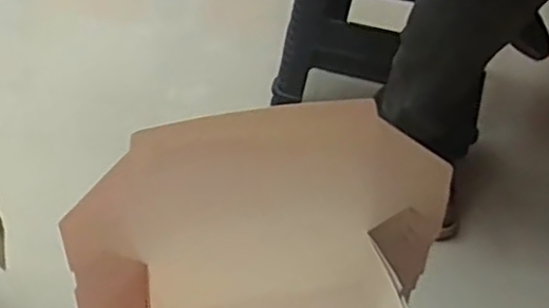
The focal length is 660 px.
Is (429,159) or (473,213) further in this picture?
(473,213)

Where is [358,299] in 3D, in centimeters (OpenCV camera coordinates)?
(6.4, 11.4, 53.9)

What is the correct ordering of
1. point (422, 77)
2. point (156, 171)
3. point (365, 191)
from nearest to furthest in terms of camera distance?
1. point (156, 171)
2. point (365, 191)
3. point (422, 77)

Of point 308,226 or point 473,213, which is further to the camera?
point 473,213

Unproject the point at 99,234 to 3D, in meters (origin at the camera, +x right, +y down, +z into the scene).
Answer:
(-0.126, 0.058, 0.470)

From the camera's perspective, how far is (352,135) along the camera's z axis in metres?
0.48

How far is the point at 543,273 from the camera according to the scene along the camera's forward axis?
3.159 ft

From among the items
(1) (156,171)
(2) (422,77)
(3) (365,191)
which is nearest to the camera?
(1) (156,171)

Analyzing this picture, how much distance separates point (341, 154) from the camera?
0.49 metres

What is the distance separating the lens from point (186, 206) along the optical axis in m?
0.48

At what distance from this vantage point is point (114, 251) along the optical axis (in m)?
0.48

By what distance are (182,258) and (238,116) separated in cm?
12.2

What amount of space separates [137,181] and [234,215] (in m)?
0.09

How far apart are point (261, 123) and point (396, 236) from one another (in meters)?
0.15

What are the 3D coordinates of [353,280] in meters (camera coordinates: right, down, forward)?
(0.060, 0.098, 0.536)

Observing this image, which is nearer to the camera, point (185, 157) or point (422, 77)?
point (185, 157)

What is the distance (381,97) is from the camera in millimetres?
1100

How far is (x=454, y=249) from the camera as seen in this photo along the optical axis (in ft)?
3.37

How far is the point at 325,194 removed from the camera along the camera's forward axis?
1.670ft

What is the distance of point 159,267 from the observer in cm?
49.8

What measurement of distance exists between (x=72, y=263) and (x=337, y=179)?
20.5 cm

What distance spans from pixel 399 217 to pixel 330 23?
2.399 ft

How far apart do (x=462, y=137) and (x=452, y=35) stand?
12.23 inches
